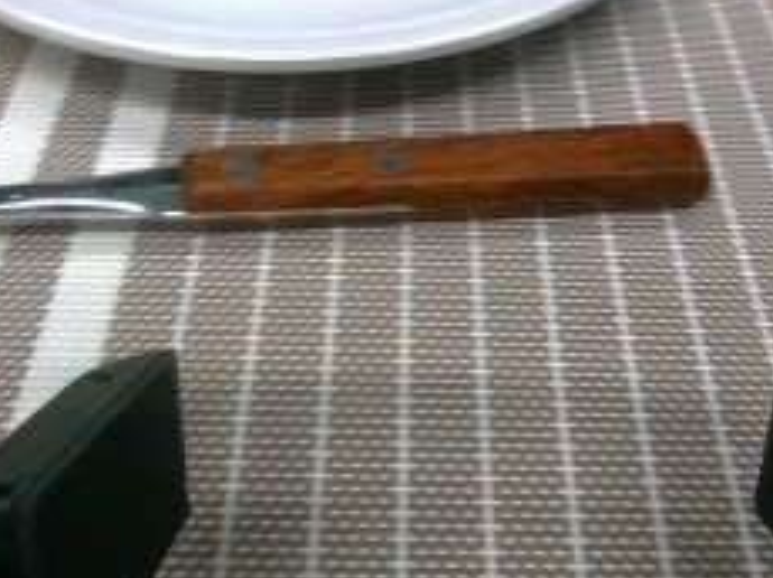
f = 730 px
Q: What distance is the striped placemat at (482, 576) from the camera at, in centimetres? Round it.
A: Depth: 10 cm.
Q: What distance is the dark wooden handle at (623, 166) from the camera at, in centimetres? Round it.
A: Depth: 14 cm.
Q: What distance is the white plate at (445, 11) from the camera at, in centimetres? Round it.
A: Depth: 15 cm.
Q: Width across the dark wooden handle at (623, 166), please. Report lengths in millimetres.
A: About 14 mm.
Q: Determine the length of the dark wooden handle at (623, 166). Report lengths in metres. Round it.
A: It's 0.10 m long.
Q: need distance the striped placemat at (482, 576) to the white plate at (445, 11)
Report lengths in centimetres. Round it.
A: Somewhere around 12 cm.
